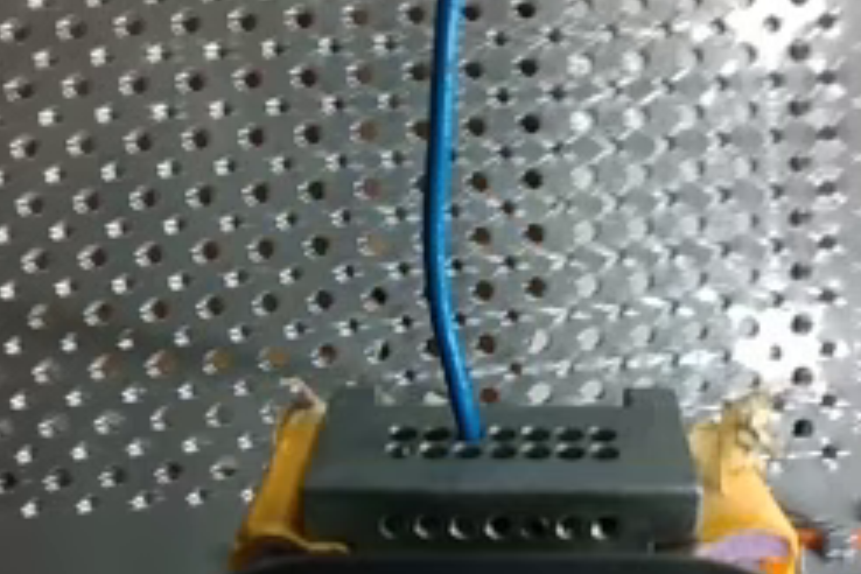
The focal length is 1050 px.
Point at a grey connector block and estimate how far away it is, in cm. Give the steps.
Pixel: (575, 481)
Endpoints: (309, 470), (694, 470)
Size in the image = 694 − 309 = 385 px
Real size ≈ 4.4 cm
Depth = focal length × real size / size in the image = 1050 × 4.4 / 385 = 12.0 cm
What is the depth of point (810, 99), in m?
0.40
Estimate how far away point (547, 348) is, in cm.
39.9
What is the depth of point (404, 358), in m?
0.40
